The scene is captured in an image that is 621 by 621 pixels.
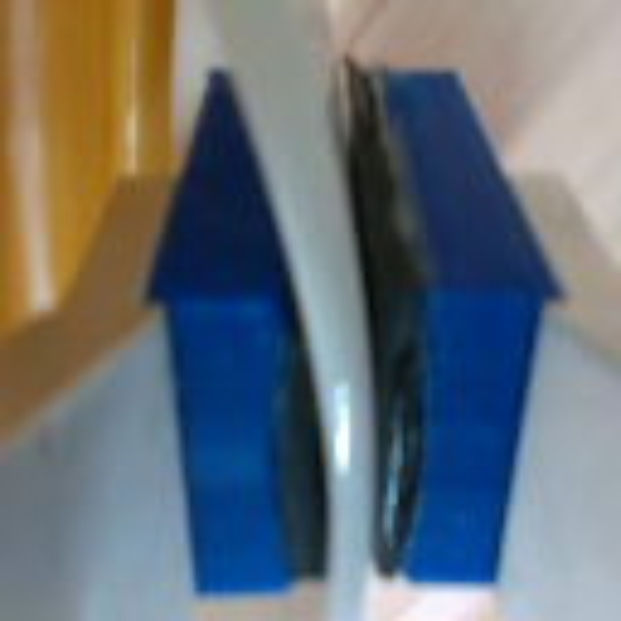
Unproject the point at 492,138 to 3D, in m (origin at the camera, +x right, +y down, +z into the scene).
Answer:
(0.068, -0.048, 0.225)

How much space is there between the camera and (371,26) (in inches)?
7.76

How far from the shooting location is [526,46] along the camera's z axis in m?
0.21

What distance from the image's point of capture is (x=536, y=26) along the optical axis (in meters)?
0.20

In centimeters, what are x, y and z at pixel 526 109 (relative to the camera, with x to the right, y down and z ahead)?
(7.8, -5.4, 21.9)

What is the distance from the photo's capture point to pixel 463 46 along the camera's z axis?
204mm

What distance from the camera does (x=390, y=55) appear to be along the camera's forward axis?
0.20 meters

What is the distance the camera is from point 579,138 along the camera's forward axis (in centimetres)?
22.9

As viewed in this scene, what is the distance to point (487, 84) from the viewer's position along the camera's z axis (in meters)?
0.21

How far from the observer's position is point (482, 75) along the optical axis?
0.21m

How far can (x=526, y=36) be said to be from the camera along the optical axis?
205 mm

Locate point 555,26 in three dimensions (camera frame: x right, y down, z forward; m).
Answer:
(0.082, -0.071, 0.204)
